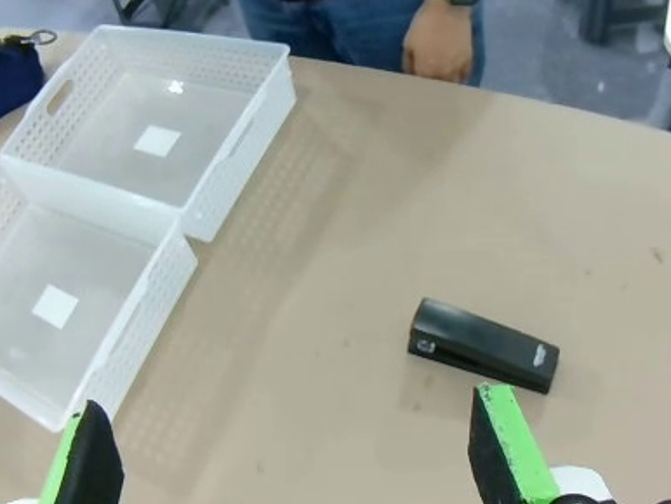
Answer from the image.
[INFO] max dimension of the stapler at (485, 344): 11.2 cm.
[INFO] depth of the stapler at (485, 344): 45.3 cm.
